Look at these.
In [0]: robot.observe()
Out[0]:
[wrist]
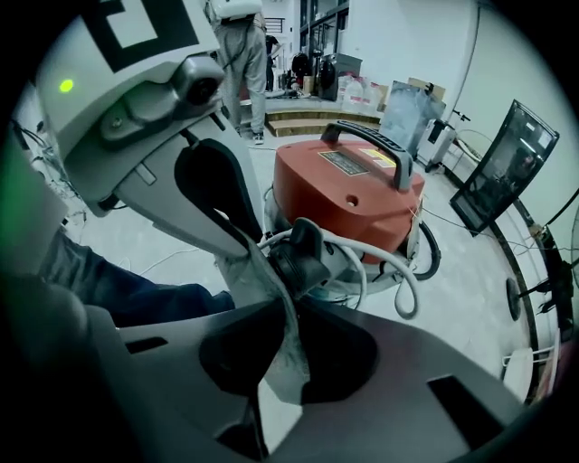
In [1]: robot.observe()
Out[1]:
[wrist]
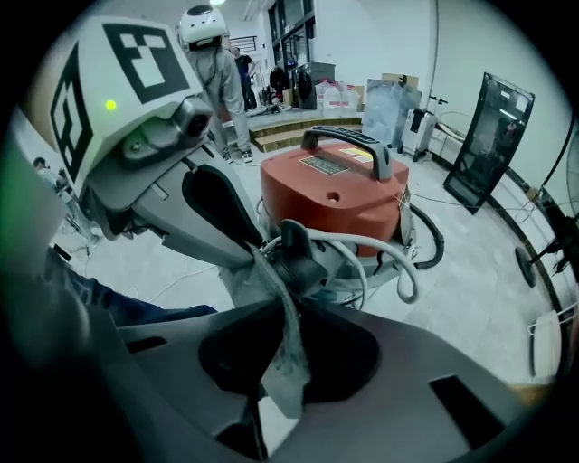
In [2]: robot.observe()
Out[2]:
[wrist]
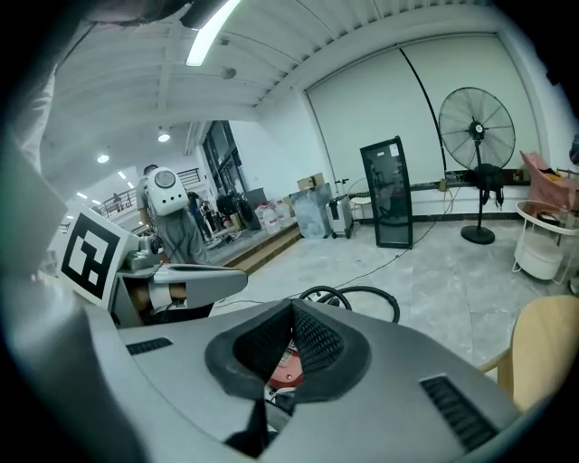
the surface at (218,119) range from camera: 76 inches
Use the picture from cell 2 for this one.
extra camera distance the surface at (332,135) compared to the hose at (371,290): 44 inches
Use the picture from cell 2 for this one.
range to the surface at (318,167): 88 inches
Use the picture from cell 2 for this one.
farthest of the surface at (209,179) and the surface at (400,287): the surface at (209,179)
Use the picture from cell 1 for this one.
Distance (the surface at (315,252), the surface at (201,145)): 6 inches
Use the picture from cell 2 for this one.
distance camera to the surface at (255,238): 99 inches
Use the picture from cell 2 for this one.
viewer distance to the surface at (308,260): 65 inches
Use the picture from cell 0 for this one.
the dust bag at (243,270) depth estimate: 5 inches
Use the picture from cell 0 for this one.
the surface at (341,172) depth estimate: 5 inches
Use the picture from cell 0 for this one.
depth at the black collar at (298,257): 5 inches
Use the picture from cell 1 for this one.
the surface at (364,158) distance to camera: 7 inches
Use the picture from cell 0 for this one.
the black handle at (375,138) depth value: 5 inches
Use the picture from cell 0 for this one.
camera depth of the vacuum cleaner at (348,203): 4 inches
